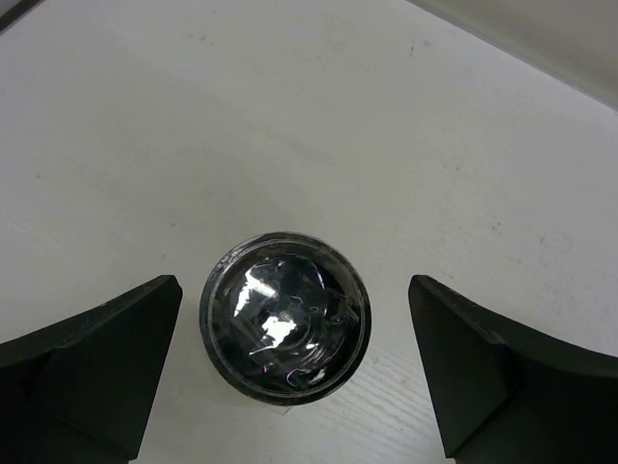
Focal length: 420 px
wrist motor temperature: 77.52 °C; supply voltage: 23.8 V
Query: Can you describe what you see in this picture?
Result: A round, dark, shiny object sits on a pale, slightly marked surface between two black gripper fingers.
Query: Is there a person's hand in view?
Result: No, there isn't.
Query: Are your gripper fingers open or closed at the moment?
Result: Your gripper fingers are open, with a wide gap between them.
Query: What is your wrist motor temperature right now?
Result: 77.52 °C
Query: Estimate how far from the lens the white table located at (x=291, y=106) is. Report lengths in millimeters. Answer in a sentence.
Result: I'd say 351 mm.
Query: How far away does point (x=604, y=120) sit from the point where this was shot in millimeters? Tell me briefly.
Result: 427 mm.
